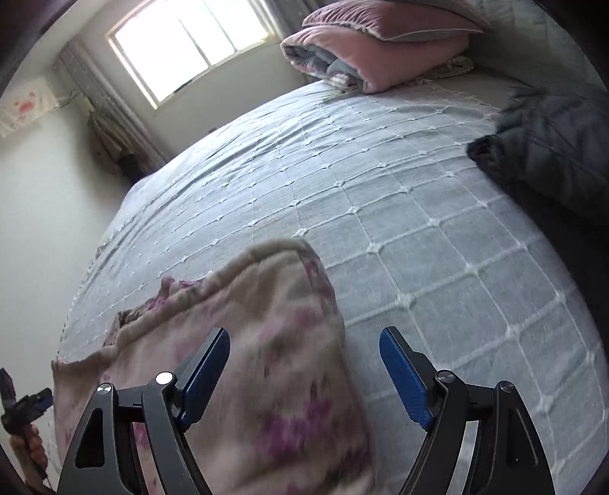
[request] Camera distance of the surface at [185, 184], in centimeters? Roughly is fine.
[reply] 70 cm
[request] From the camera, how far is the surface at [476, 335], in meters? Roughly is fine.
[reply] 0.15 m
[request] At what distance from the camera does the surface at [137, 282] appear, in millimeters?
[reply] 443 mm
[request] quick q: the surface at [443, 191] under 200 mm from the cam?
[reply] nope
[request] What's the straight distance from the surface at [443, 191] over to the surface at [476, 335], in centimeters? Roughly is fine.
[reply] 18 cm
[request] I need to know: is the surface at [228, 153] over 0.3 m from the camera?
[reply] yep
